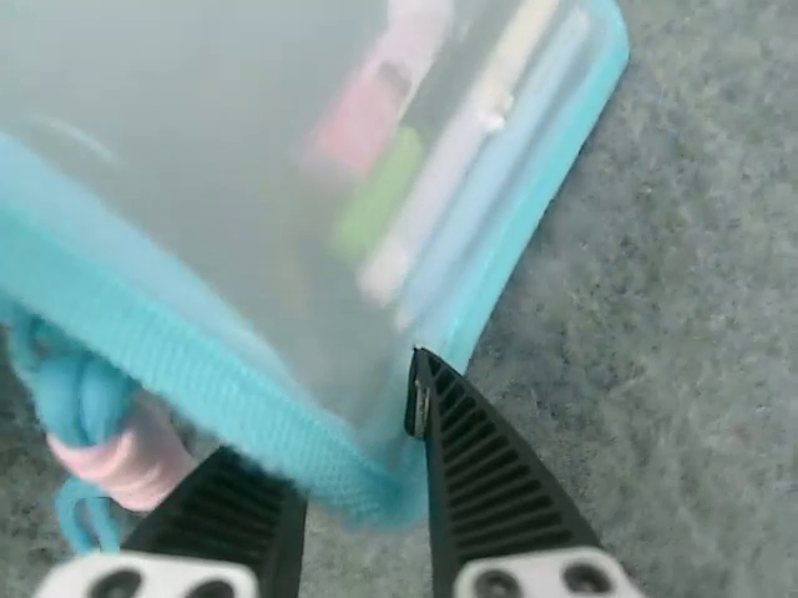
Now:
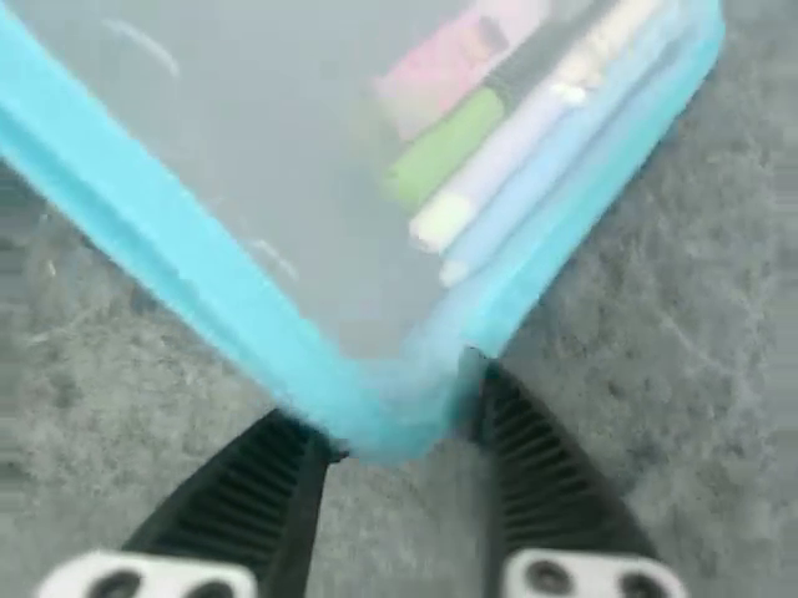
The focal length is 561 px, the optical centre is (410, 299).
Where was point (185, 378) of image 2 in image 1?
hidden
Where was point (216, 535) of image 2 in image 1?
on the gripper
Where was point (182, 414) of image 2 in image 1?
hidden
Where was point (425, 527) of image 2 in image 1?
out of view
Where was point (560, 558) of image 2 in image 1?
on the gripper
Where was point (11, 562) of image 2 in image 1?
out of view
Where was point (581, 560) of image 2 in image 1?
on the gripper
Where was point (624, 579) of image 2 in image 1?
on the gripper
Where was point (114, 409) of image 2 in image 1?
hidden
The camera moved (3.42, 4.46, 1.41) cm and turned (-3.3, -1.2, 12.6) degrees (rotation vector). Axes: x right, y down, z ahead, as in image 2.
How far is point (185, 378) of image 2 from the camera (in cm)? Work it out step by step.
In image 1: hidden, so can't triangulate
Depth ≈ 16.9 cm
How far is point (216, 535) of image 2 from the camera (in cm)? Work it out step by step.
In image 1: it moves with the camera, so can't triangulate
Depth ≈ 8.2 cm
